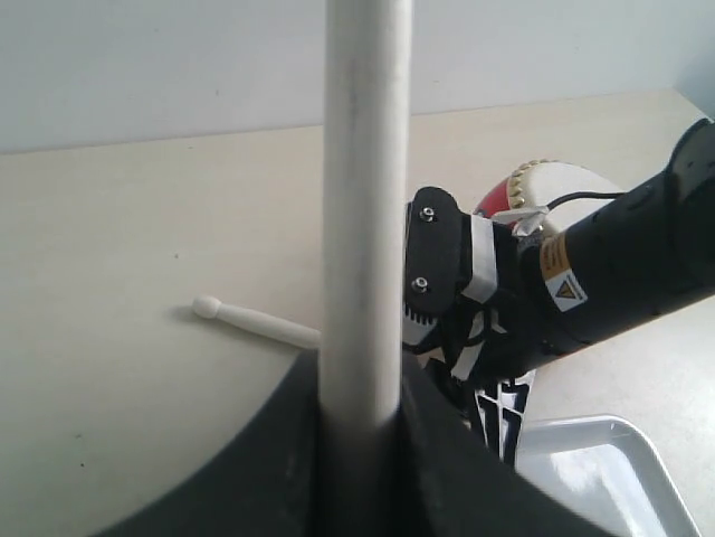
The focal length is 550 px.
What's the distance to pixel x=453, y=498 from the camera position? 6.6cm.
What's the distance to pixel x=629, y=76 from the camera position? 75.9cm.
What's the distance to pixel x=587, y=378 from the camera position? 43.1cm.
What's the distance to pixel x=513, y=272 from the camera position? 27.1cm.
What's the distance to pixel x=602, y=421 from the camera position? 40.4cm.
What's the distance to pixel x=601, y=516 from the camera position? 35.7cm.
